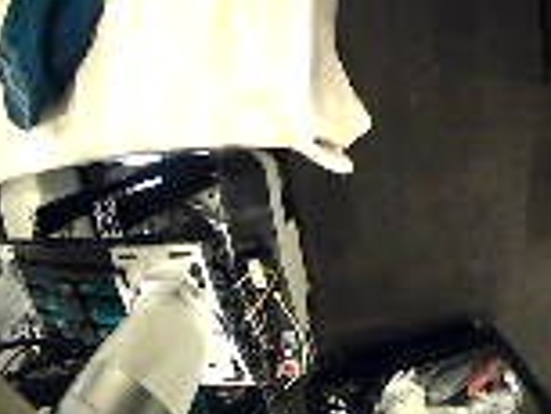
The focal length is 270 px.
Q1. What's the range from the camera to pixel [523, 257]? [inches]
A1. 33 in.

Q2. I want to know how far pixel [394, 300] is from the camera. [inches]
A2. 40 in.

Q3. Please report the distance between the lens and pixel [527, 9]. [inches]
A3. 23 in.

Q4. Camera-to-pixel [304, 59] range? [inches]
A4. 11 in.

Q5. Give the depth of pixel [538, 41] relative to the camera. [inches]
A5. 23 in.

Q6. Pixel [523, 257] to pixel [473, 235], how far? [inches]
A6. 12 in.

Q7. Guess how far pixel [257, 243] is from the lens. [inches]
A7. 29 in.

